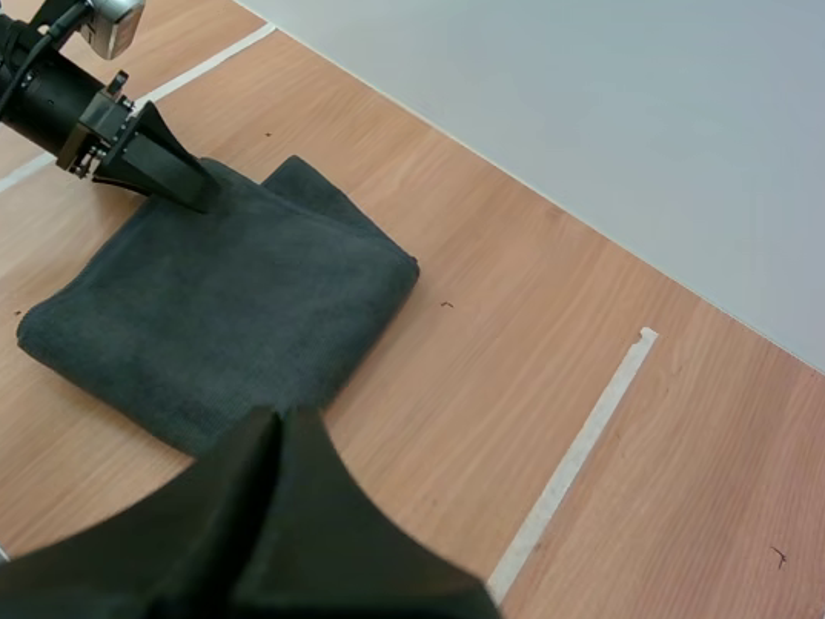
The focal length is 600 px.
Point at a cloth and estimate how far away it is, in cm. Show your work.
Position in the image: (200, 318)
Opposite edges: (127, 413), (334, 188)
Size in pixels = √((334 − 127)² + (413 − 188)²) = 306 px
Physical size ≈ 21.9 cm
Distance from the camera = focal length × physical size ÷ size in pixels = 600 × 21.9 ÷ 306 = 42.9 cm
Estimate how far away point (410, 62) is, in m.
0.515
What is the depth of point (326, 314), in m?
0.406
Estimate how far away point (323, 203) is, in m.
0.455
